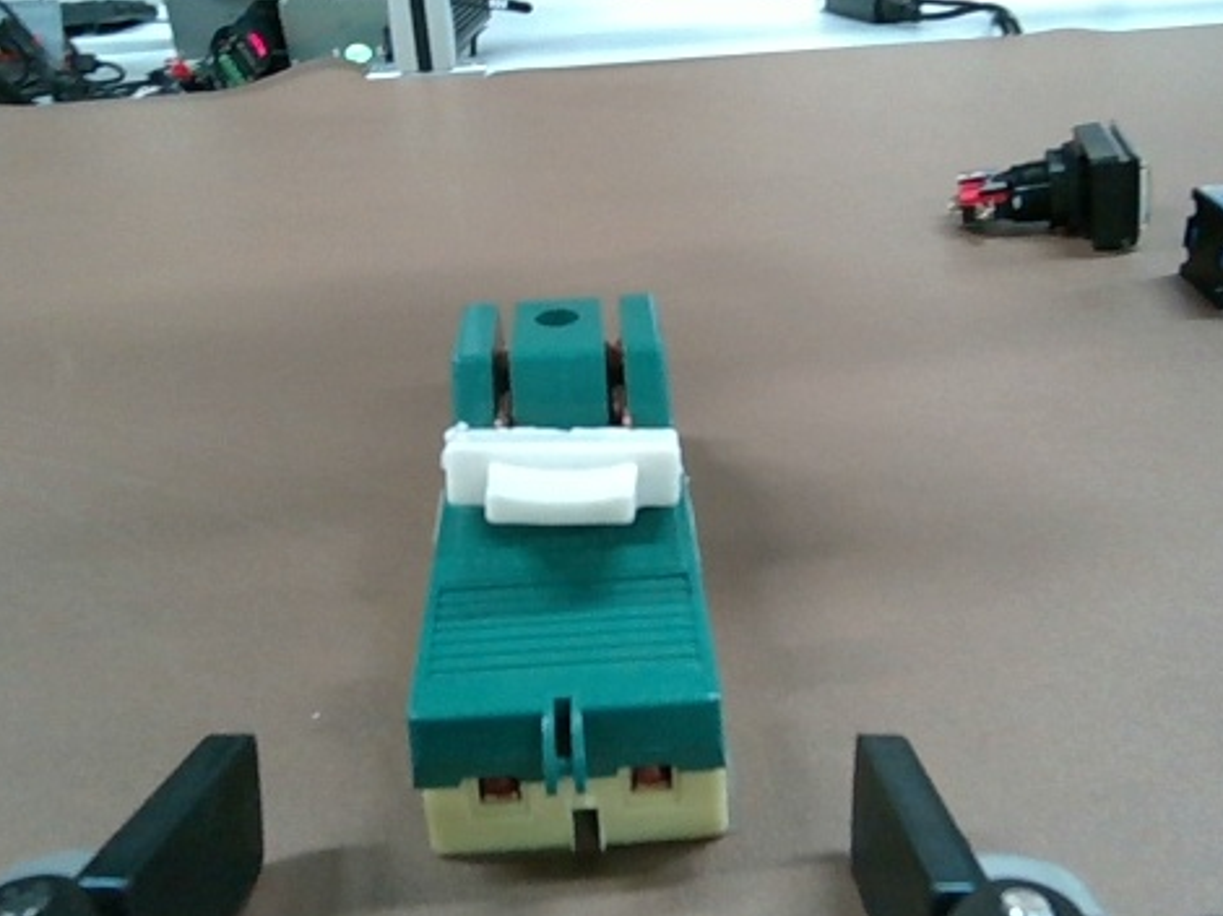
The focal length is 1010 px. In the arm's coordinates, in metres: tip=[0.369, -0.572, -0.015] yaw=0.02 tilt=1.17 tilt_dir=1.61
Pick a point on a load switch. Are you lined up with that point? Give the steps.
Load switch: pixel (568, 623)
Spot straight below the gripper: (556, 795)
Error right in the image ~ 0.004 m
Error up in the image ~ 0.005 m
Image right, in the arm's axes = (cos(yaw), sin(yaw)) = (cos(0.02), sin(0.02)) = (1.000, 0.020)
Image up, in the arm's axes = (-sin(yaw), cos(yaw)) = (-0.020, 1.000)
Move = error right * image right + error up * image up = 0.004 * (1.000, 0.020) + 0.005 * (-0.020, 1.000) = (0.004, 0.005) m
Target = tip + move = (0.369, -0.572) + (0.004, 0.005) = (0.373, -0.567) m
Length of the move = sqrt(0.004**2 + 0.005**2) = 0.006 m
Lined up (within 0.02 m)? 0.006 < 0.02, so yes
